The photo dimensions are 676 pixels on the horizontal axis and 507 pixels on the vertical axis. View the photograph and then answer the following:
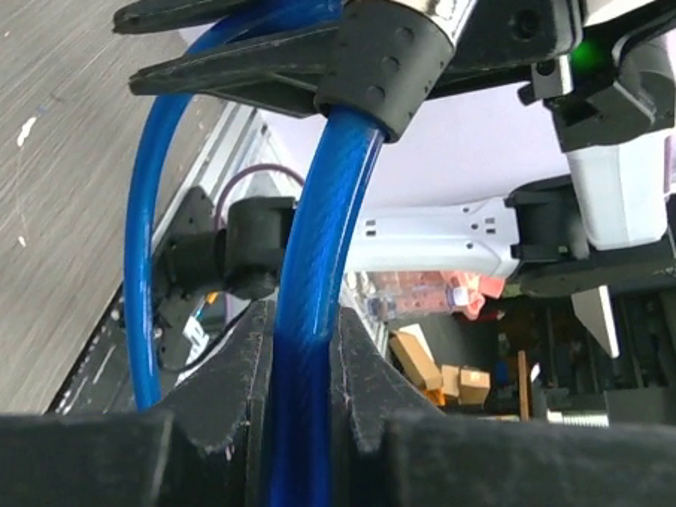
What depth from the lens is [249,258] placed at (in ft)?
1.671

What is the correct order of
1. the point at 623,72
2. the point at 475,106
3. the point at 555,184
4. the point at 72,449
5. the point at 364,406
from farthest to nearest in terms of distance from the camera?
1. the point at 475,106
2. the point at 555,184
3. the point at 623,72
4. the point at 364,406
5. the point at 72,449

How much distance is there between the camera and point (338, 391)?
89mm

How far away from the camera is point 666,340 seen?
3445 millimetres

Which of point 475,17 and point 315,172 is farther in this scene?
point 475,17

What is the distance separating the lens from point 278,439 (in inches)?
4.35

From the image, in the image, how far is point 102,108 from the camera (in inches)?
21.16

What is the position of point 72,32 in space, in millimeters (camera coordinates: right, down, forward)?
(-242, -203, 516)

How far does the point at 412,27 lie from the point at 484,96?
2.214 ft

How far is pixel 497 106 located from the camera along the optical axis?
760 mm

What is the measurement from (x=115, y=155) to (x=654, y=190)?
0.449m

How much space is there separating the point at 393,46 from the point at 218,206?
575 millimetres

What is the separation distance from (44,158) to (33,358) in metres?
0.162

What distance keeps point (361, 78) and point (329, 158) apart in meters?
0.018

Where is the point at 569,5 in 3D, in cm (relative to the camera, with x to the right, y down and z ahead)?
(6.4, -6.9, 16.3)

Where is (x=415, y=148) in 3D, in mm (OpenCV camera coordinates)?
(107, -146, 820)

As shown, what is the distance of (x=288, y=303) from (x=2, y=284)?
0.378 meters

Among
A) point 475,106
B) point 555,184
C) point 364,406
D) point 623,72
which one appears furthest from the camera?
point 475,106

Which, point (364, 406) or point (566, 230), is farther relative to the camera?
point (566, 230)

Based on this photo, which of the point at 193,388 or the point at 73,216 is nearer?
the point at 193,388

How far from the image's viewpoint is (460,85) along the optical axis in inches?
7.93

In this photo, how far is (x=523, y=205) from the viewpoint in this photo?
0.523 m

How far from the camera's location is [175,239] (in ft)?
1.926
